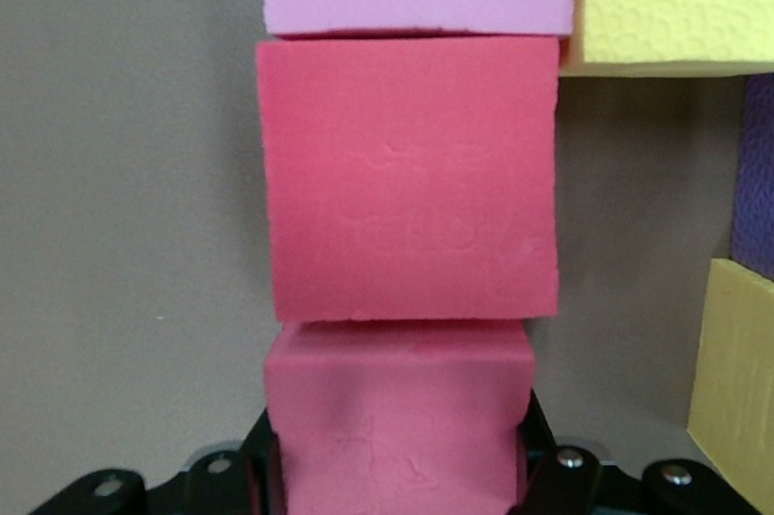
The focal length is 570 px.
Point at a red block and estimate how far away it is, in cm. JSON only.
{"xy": [399, 445], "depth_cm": 12.9}
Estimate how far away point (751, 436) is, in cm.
15.8
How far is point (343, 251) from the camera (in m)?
0.119
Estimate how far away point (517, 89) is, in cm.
11.3
